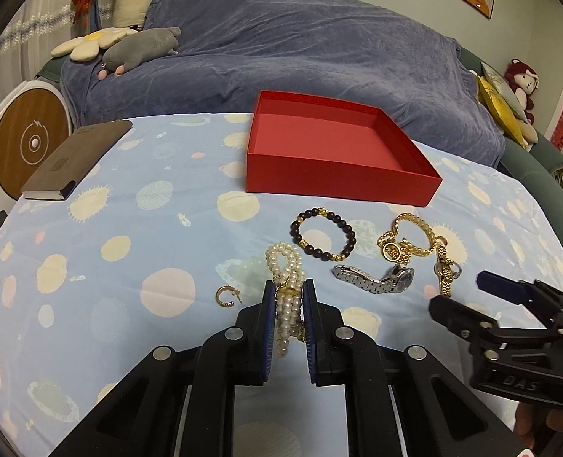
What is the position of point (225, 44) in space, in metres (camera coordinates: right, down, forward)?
(-0.294, -0.932, 0.903)

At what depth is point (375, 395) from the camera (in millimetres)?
47

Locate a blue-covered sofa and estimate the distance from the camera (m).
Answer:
[290,51], 0.898 m

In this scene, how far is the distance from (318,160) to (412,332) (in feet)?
0.608

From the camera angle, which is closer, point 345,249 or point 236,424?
point 236,424

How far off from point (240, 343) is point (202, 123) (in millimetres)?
387

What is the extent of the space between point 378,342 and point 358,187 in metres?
0.167

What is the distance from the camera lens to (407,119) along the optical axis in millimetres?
773

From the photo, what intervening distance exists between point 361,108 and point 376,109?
33 mm

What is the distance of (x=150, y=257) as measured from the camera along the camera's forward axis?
0.189 m

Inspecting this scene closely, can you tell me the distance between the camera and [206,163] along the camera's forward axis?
0.948 ft

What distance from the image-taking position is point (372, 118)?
0.412 meters

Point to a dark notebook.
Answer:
[73,161]

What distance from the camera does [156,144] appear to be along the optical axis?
314 mm

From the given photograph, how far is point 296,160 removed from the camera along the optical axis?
0.228 meters

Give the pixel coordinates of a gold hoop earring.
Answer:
(224,297)

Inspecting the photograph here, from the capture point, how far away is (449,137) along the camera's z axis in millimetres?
795

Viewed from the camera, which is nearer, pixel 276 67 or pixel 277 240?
pixel 277 240

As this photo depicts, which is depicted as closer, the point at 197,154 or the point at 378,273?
the point at 378,273

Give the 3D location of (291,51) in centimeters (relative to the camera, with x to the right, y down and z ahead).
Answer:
(4.0, -84.5, 89.7)

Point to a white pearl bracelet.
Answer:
[285,258]
